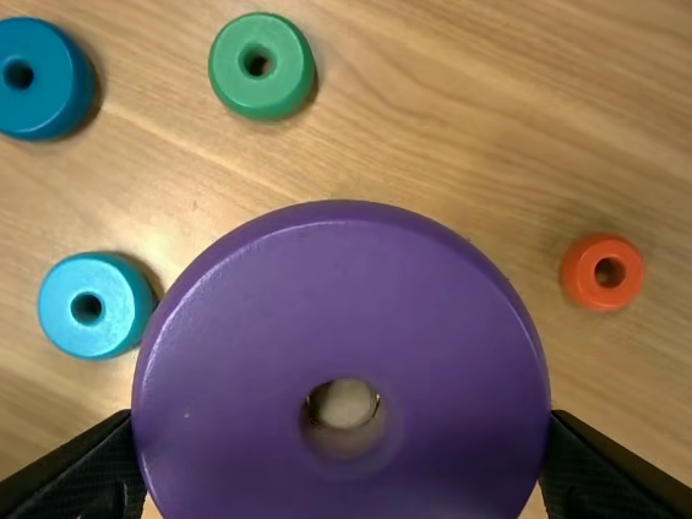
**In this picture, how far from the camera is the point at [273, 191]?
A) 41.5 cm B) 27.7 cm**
B) 27.7 cm

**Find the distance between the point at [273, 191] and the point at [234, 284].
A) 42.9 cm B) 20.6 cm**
B) 20.6 cm

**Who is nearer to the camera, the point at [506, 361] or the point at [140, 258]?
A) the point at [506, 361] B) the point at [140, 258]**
A) the point at [506, 361]

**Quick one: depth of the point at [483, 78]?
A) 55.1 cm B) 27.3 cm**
B) 27.3 cm

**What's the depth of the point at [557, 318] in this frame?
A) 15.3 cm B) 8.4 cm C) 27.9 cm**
C) 27.9 cm

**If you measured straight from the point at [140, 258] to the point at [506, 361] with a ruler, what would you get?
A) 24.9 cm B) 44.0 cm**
A) 24.9 cm

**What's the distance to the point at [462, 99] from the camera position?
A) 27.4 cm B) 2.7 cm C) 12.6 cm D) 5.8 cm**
A) 27.4 cm

